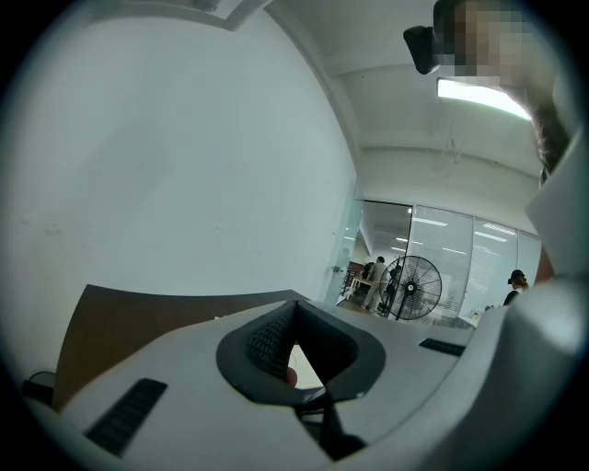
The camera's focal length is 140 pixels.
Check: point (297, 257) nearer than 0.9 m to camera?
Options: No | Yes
No
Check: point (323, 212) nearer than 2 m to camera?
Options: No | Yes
Yes
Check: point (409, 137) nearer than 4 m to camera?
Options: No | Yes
Yes
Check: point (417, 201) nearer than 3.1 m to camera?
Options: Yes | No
Yes
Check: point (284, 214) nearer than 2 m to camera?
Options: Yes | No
Yes
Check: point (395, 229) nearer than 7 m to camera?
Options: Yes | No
Yes
